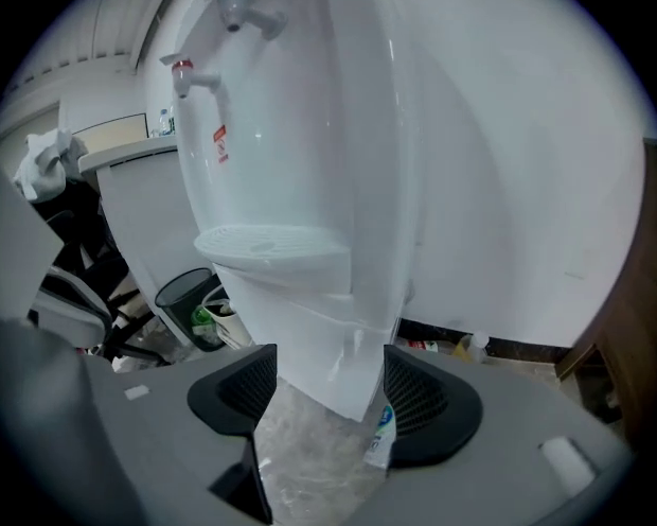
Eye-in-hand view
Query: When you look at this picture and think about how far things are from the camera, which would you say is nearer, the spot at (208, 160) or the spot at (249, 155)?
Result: spot at (249, 155)
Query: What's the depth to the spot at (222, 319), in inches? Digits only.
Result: 14.4
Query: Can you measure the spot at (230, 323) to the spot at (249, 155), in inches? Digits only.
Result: 16.1
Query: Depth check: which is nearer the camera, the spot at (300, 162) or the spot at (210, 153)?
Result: spot at (300, 162)
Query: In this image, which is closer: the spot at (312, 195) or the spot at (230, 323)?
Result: spot at (312, 195)
